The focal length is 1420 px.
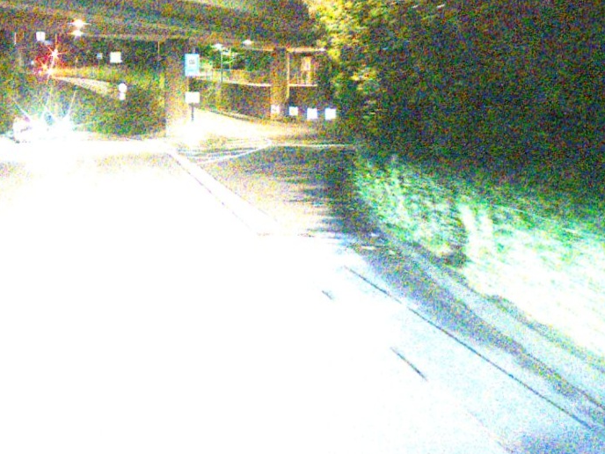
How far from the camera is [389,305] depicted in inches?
486

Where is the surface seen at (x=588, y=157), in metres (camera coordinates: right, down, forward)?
(2.43, -0.58, 12.35)

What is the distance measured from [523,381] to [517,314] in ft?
6.14

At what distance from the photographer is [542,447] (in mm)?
7189

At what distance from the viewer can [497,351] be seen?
10029 mm

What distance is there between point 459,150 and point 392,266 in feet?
4.91

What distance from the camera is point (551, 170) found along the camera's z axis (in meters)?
14.6

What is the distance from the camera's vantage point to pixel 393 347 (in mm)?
10115

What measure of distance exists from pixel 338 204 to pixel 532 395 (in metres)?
18.3

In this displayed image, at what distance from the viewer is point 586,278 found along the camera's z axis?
9891mm

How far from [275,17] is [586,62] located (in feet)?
221

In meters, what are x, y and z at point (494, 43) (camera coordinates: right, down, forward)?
(1.81, -1.66, 13.60)

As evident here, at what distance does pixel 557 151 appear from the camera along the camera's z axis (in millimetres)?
13232

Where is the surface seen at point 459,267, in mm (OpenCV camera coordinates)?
(1494, 357, 13907)

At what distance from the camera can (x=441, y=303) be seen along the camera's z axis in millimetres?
12633

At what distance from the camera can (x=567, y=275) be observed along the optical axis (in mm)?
10286

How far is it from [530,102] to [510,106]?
0.69 feet
